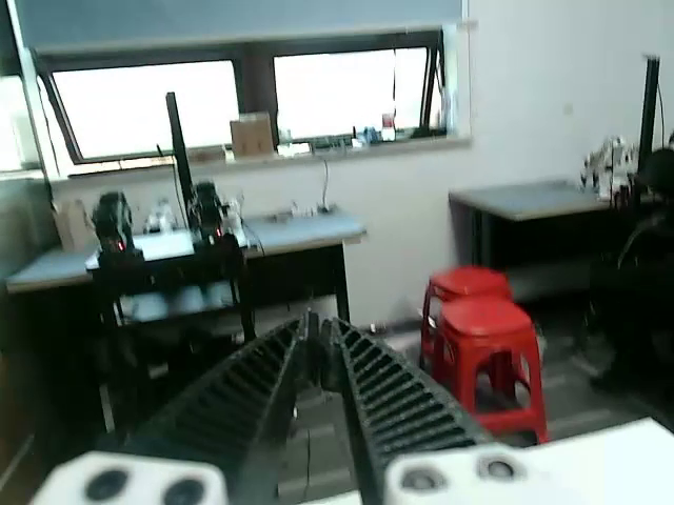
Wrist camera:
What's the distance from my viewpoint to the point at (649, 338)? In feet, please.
5.8 feet
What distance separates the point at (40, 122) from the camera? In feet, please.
6.2 feet
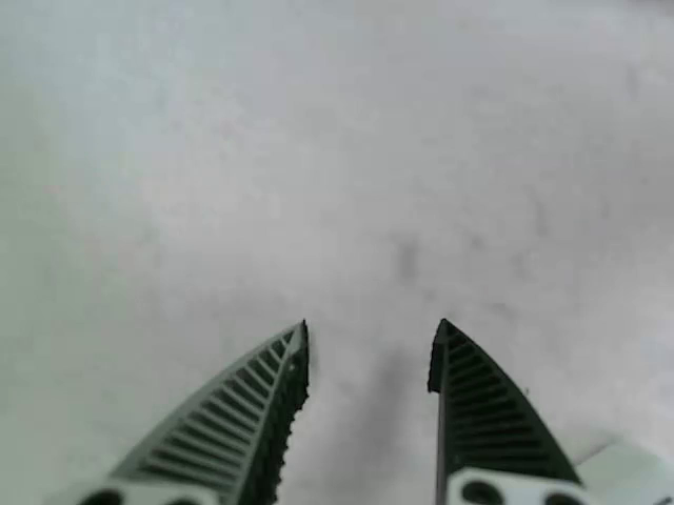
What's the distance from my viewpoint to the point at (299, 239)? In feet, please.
0.5 feet
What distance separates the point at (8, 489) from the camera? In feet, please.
0.5 feet
